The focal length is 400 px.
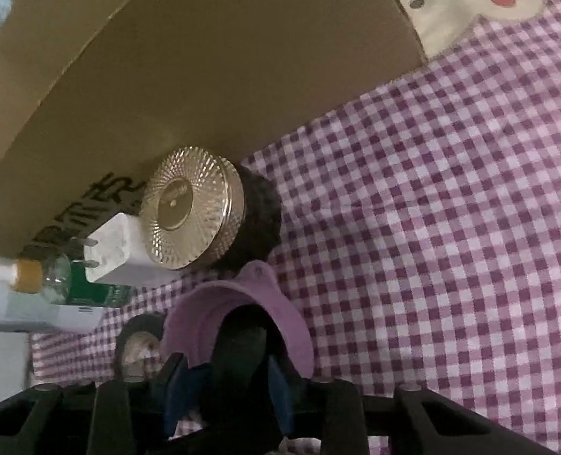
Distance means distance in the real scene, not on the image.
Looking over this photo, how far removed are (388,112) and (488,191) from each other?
0.177 ft

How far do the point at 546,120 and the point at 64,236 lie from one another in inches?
10.34

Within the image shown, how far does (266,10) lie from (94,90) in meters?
0.065

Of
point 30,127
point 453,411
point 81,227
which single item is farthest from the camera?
point 81,227

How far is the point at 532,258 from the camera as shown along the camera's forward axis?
12.1 cm

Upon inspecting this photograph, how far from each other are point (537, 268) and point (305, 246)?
0.097 meters

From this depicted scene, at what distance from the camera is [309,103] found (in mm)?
169

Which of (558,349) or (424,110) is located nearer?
(558,349)

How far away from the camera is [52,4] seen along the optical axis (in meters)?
0.258

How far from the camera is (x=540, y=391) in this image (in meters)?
0.109

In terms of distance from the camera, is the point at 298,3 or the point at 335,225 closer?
the point at 298,3

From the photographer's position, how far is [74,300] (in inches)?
8.07

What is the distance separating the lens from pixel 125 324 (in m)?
0.221

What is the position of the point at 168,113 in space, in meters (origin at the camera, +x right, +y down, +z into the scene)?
(-0.043, -0.046, 0.151)

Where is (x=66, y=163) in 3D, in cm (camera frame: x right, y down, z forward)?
(-9.4, -3.1, 15.9)

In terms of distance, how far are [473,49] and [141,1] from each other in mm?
129

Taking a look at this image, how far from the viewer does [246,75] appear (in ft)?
0.467

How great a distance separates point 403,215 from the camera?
0.152m

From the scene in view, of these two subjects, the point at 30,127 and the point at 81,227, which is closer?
the point at 30,127

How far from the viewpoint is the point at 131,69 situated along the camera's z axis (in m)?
0.122

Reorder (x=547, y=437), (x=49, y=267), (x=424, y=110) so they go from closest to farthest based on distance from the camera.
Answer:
(x=547, y=437)
(x=424, y=110)
(x=49, y=267)

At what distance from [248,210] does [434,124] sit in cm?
8.4

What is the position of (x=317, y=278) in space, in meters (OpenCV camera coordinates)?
(0.016, 0.021, 0.168)
